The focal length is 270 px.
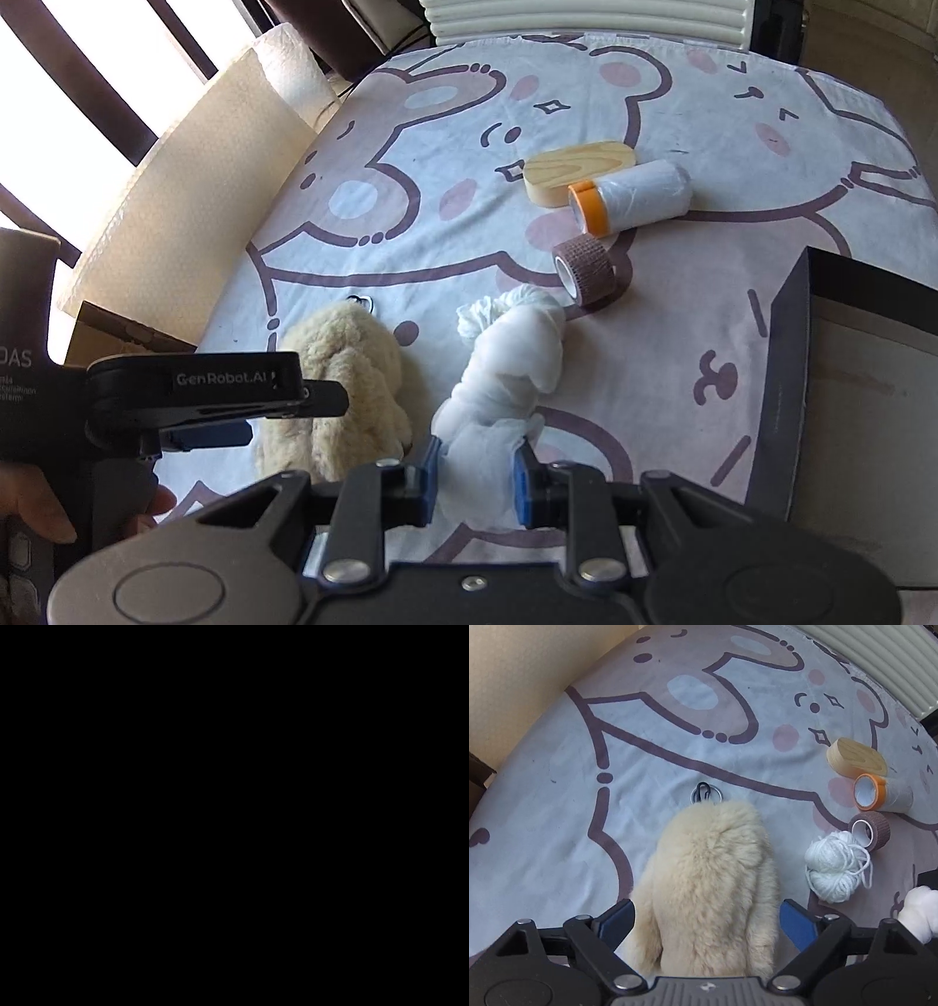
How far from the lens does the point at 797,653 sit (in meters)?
0.38

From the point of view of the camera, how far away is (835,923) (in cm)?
8.9

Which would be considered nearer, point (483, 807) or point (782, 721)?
point (483, 807)

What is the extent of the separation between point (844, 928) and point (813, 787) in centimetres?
22.4

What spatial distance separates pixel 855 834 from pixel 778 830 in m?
0.09

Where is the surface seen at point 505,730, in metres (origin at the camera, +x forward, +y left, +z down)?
(0.232, 0.223, -0.103)

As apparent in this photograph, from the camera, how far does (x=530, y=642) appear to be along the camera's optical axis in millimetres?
203

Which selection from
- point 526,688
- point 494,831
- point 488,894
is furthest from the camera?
point 526,688

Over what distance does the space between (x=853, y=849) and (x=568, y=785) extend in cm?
27.9

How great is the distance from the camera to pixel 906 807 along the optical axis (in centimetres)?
27.5

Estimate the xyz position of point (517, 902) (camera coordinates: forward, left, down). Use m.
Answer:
(0.185, 0.164, 0.072)

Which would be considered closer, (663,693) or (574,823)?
(574,823)

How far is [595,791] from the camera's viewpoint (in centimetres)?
23.6

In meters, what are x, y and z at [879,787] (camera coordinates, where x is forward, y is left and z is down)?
(0.255, -0.197, -0.037)

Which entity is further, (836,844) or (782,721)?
(782,721)

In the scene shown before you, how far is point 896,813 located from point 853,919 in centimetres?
17.2

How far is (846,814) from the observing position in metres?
0.28

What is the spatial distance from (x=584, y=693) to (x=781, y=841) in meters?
0.28

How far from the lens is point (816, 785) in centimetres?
28.4

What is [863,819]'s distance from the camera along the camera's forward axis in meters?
0.25

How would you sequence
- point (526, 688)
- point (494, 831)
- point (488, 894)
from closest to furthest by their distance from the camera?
point (488, 894)
point (494, 831)
point (526, 688)

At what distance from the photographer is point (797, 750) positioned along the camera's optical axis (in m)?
0.29

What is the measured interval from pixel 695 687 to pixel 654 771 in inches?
5.03
